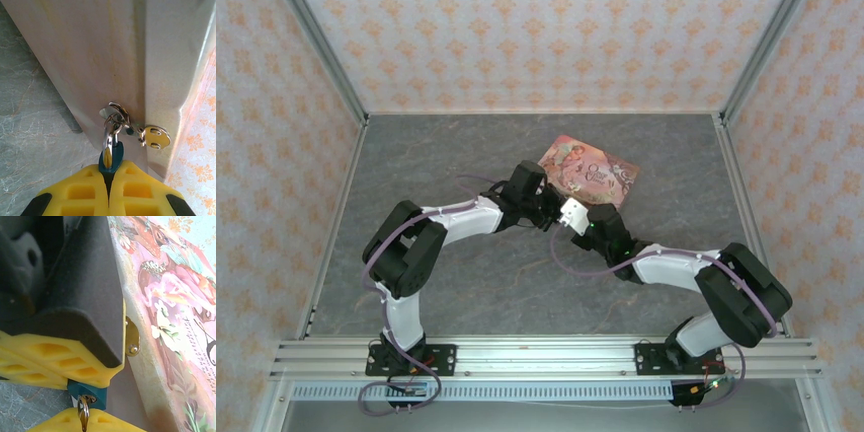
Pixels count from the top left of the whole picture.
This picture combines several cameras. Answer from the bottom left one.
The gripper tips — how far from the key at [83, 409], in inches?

0.3

